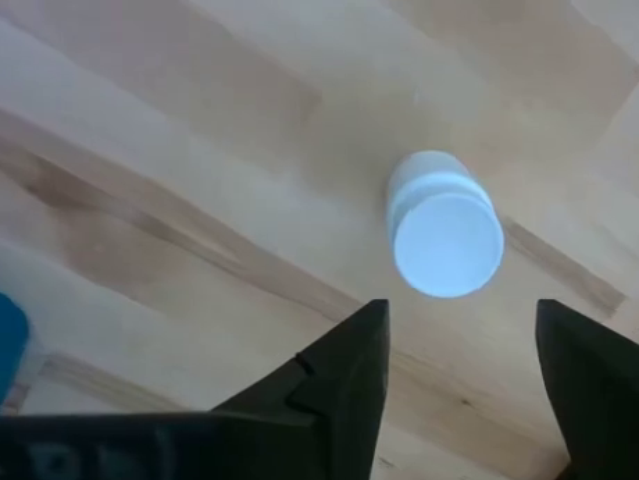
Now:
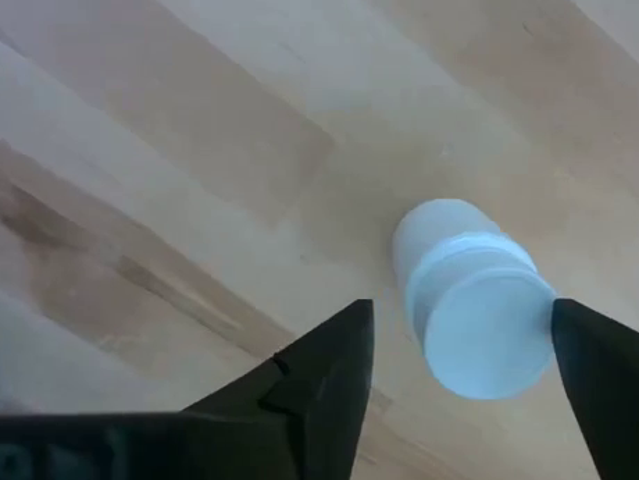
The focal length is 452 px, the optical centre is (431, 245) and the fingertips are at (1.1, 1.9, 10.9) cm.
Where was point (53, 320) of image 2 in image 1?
[85, 276]
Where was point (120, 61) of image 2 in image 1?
[120, 34]
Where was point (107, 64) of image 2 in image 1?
[109, 38]
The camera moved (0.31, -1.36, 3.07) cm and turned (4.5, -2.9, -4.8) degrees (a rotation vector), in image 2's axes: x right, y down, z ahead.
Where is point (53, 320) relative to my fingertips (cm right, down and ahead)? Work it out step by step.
In image 1: (85, 276)
Lens distortion: small
Corrected for the turn = (85, 276) rotated by (-4.5, 2.9, 4.8) degrees = (115, 283)
Shift in x = 115 − 53 = 62 px
Pixels from centre = 115 − 431 = -316 px
Depth = (focal length × move right − pixels from centre × move ahead) ÷ shift = (452 × 0.31 − (-316) × 3.07) ÷ 62 = (140.12 − (-970.12)) ÷ 62 = 1110.24 ÷ 62 = 17.9 cm
Right of the camera ≈ -15.2 cm
Down from the camera ≈ 3.0 cm
From the fingertips = (right, down, depth) − fingertips = (-15.2, 3.0, 17.9) − (1.1, 1.9, 10.9) = (-16.3, 1.1, 7.0) cm
Between the fingers? no
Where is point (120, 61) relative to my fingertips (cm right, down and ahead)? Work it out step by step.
In image 1: (120, 34)
Lens distortion: small
Corrected for the turn = (120, 34) rotated by (-4.5, 2.9, 4.8) degrees = (178, 59)
Shift in x = 178 − 120 = 58 px
Pixels from centre = 178 − 431 = -253 px
Depth = (focal length × move right − pixels from centre × move ahead) ÷ shift = (452 × 0.31 − (-253) × 3.07) ÷ 58 = (140.12 − (-776.71)) ÷ 58 = 916.83 ÷ 58 = 15.8 cm
Right of the camera ≈ -11.1 cm
Down from the camera ≈ -6.5 cm
From the fingertips = (right, down, depth) − fingertips = (-11.1, -6.5, 15.8) − (1.1, 1.9, 10.9) = (-12.2, -8.4, 4.9) cm
Between the fingers? no
